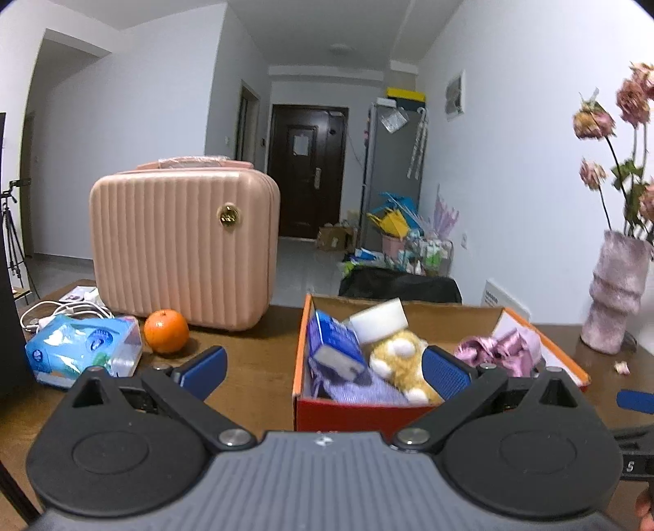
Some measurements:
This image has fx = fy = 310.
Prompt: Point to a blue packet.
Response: (333, 347)

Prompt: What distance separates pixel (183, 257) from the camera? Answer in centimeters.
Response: 39.5 centimeters or so.

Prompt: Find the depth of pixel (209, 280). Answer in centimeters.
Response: Pixel (209, 280) sits about 40.4 centimeters away.

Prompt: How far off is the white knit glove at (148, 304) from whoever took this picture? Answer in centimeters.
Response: I can't tell, because I don't see any white knit glove.

